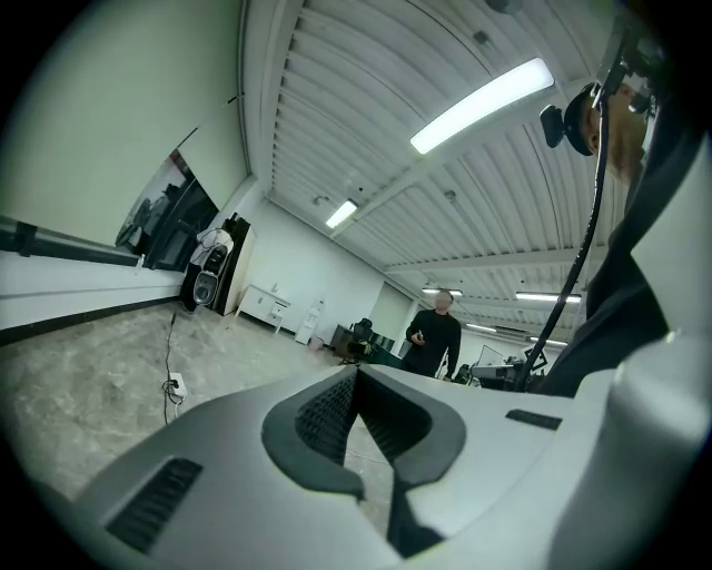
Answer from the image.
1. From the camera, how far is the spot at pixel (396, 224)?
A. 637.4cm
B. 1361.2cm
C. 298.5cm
C. 298.5cm
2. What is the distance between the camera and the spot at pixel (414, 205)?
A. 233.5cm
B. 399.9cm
A. 233.5cm
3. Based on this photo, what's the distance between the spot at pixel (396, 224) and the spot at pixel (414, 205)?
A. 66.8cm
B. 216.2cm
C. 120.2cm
A. 66.8cm
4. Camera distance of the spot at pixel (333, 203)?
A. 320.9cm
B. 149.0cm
A. 320.9cm
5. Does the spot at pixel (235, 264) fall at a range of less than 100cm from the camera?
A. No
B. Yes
A. No
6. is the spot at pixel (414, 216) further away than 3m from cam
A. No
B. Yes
A. No
